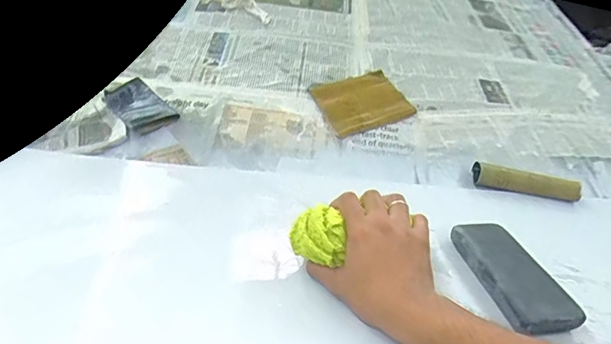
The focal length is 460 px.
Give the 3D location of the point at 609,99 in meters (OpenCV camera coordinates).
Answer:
(0.521, -0.125, 0.791)

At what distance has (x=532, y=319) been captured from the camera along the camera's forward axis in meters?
0.408

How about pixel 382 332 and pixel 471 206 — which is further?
pixel 471 206

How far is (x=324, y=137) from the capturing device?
2.160 feet

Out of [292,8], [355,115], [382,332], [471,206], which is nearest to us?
[382,332]

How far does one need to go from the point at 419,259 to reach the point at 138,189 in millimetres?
360

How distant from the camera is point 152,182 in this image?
0.588 metres

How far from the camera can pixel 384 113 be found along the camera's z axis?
0.695m

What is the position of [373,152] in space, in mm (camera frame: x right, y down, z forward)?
(96, -28, 657)

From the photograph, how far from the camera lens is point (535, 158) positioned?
704 millimetres

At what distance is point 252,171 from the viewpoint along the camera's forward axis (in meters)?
0.604

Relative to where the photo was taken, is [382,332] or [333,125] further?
[333,125]

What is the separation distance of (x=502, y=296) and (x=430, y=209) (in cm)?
20.3

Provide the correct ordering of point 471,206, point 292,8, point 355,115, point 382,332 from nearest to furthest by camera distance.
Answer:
point 382,332
point 471,206
point 355,115
point 292,8

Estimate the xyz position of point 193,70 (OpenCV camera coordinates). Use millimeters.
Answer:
(-176, -159, 722)

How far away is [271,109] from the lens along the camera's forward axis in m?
0.680

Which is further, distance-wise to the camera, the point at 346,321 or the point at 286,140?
the point at 286,140

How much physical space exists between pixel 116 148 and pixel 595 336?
1.926ft

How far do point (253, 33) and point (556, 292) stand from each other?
1.936 ft

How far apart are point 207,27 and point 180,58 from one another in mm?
89

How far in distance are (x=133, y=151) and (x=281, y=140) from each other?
7.87 inches

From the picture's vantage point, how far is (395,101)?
714 mm

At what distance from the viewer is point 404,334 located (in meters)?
0.374
